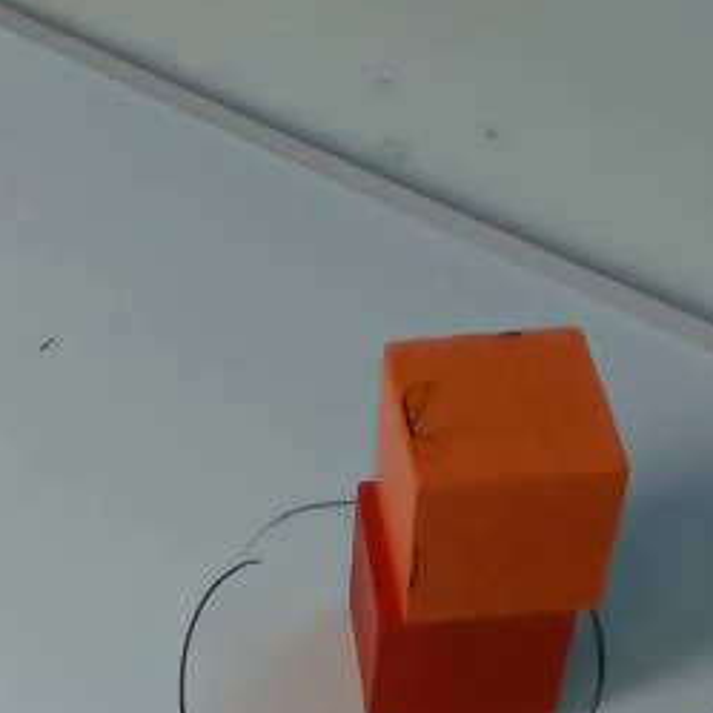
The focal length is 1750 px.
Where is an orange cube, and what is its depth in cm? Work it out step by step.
Location: (505, 465)
Edge pixels: (492, 337), (513, 614)
Span in the image = √((513 − 492)² + (614 − 337)²) = 278 px
True span ≈ 7.0 cm
Depth = focal length × true span ÷ span in the image = 1750 × 7.0 ÷ 278 = 44.1 cm
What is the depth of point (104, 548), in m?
0.541
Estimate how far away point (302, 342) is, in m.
0.600
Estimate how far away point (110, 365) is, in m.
0.599
